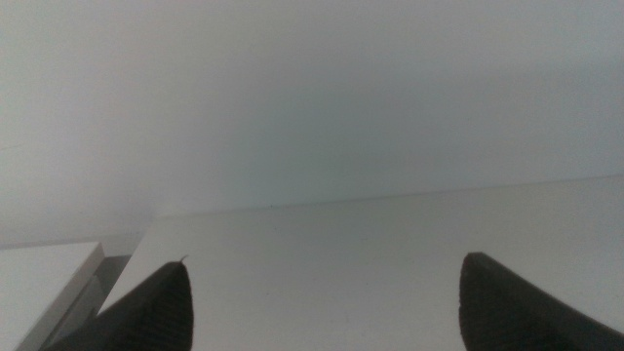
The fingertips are 0.214 m off the table.
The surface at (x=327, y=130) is 0.112 m above the table.
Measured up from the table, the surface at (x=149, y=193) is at 0.040 m.
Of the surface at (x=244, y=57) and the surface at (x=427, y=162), the surface at (x=427, y=162) is lower.
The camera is 0.285 m above the table.
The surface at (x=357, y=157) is 0.067 m above the table.
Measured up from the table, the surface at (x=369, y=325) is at 0.000 m.
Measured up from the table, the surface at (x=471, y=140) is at 0.076 m.
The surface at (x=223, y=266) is 0.000 m above the table.
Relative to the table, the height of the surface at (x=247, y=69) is 0.205 m.
